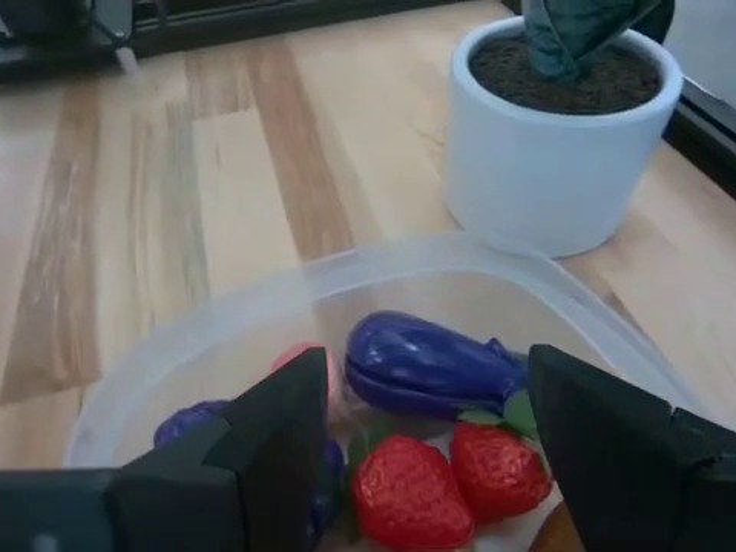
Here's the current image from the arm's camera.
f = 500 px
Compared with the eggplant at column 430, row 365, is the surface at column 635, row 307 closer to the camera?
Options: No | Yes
No
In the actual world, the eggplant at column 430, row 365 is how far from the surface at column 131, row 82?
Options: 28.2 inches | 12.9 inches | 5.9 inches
12.9 inches
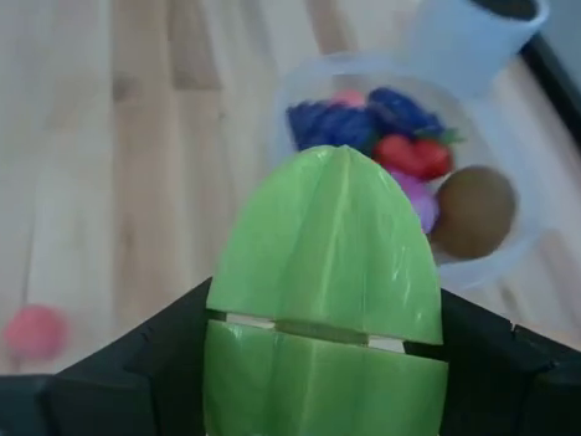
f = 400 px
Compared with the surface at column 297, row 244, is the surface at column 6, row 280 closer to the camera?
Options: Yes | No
No
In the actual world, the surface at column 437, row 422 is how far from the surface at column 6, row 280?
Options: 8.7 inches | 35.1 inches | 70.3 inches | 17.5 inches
8.7 inches
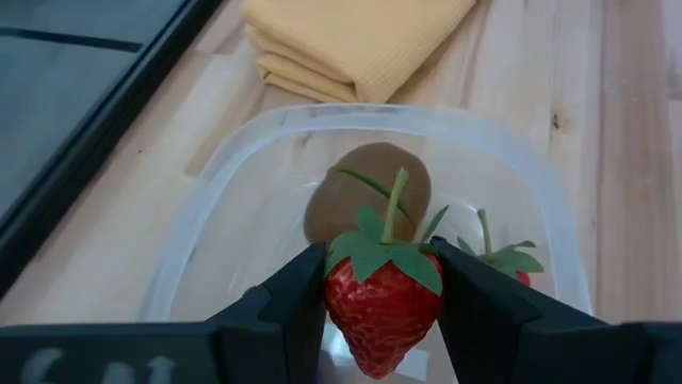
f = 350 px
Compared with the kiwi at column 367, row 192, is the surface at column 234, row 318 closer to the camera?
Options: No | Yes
Yes
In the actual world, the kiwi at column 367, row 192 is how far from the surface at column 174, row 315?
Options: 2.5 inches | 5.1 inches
5.1 inches
